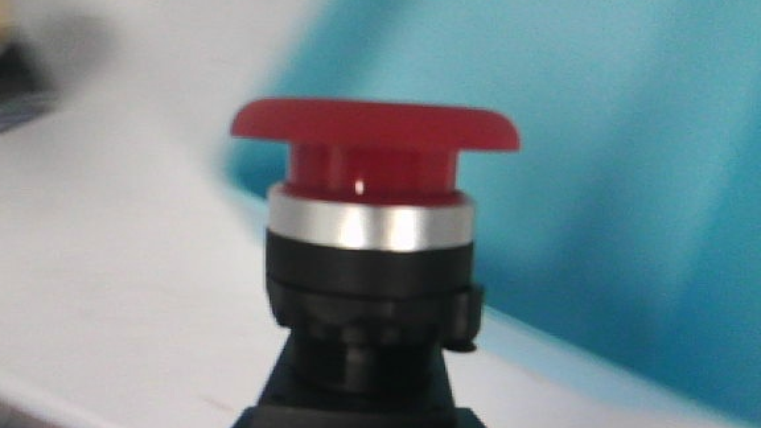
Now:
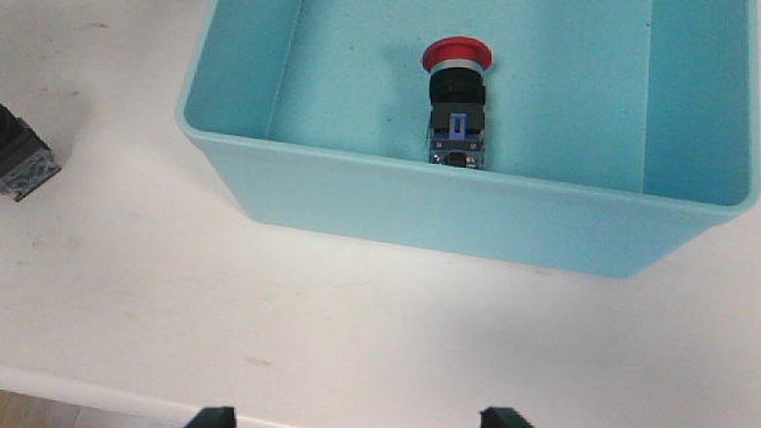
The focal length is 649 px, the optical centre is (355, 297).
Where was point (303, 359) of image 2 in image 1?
hidden
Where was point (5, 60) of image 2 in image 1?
out of view
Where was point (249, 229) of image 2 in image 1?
[245, 251]
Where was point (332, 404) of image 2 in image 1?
out of view
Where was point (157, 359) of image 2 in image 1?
[106, 369]
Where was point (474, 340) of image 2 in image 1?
out of view
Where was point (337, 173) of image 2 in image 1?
hidden
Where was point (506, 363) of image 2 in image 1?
out of view
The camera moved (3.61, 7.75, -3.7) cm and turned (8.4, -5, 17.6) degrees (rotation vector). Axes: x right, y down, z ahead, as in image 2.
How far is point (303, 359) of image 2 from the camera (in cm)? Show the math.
In image 1: hidden, so can't triangulate
Estimated depth ≈ 35.1 cm
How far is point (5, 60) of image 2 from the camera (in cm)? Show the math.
In image 1: out of view, so can't triangulate
Estimated depth ≈ 40.8 cm
